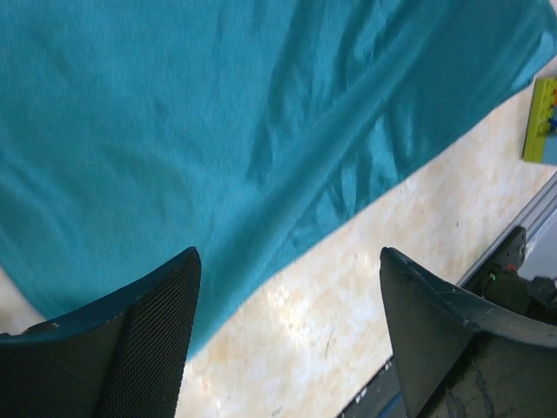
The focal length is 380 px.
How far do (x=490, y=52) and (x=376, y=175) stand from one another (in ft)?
0.563

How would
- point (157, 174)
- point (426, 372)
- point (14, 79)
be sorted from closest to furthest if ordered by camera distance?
1. point (426, 372)
2. point (14, 79)
3. point (157, 174)

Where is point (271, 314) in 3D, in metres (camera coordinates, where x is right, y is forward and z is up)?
(-0.005, 0.271, -0.076)

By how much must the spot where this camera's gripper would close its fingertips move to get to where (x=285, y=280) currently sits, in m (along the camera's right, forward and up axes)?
(0.000, 0.120, -0.032)

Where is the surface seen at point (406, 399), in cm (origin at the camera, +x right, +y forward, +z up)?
(4.0, 11.4, -5.9)

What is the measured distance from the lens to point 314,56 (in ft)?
0.741

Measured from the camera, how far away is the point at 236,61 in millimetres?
198

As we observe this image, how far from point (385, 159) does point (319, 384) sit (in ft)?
0.671

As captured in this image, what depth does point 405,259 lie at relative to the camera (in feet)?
0.418

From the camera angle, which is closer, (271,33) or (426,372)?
(426,372)

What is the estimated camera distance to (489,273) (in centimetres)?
45.9

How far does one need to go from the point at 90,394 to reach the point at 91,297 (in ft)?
0.437

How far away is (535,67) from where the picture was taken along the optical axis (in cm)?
37.8

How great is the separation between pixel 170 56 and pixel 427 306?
0.155 metres

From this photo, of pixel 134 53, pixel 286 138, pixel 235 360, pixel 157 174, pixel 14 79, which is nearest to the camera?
pixel 14 79

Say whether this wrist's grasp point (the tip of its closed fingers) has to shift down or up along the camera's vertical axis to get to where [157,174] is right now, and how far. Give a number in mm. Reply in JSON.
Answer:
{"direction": "up", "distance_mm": 37}

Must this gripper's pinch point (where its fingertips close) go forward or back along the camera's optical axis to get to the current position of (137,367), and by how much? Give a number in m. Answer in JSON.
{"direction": "back", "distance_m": 0.060}

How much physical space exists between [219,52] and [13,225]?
0.403ft

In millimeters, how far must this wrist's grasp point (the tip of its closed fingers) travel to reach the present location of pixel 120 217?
92

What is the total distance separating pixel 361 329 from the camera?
34.7 centimetres

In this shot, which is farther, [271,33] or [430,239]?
[430,239]

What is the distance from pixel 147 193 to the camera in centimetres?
19.1

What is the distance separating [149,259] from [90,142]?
0.067 metres

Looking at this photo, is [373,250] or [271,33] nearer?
[271,33]

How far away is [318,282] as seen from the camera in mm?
291

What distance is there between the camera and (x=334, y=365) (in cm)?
33.7

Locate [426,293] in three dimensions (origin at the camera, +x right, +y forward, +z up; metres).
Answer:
(0.039, 0.098, -0.022)
